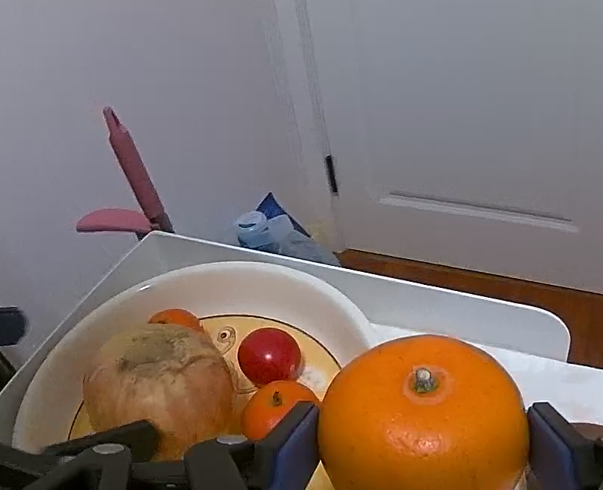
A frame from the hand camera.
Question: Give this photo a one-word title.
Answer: Produce

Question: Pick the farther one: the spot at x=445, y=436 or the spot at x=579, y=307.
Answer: The spot at x=579, y=307.

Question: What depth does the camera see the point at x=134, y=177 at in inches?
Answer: 20.0 inches.

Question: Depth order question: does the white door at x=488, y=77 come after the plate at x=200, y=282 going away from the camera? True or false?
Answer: True.

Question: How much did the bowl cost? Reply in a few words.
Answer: Can't tell from the photo.

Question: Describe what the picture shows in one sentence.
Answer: A gripper holds an orange citrus fruit beside a pale bowl of produce on a white tray, with a white door and a pink-handled object in the background.

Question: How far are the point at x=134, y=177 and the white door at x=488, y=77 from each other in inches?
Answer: 31.7 inches.

